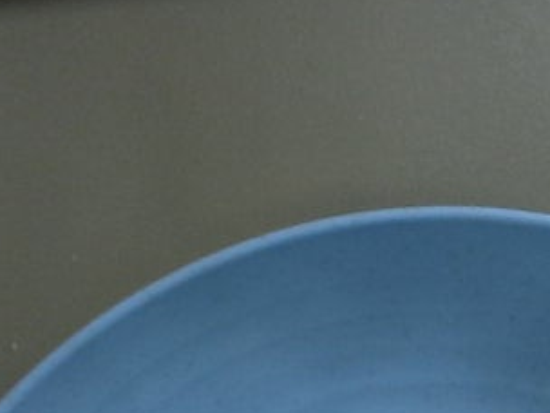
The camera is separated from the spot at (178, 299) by 16.9 cm.
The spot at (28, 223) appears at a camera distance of 20.8 cm.
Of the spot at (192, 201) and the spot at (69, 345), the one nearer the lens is the spot at (69, 345).
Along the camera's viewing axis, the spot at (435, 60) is 20.3 cm out.
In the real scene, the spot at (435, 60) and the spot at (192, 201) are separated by 6.7 cm, point to point.
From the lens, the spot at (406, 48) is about 20.6 cm away.
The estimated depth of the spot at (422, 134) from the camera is 19.8 cm.
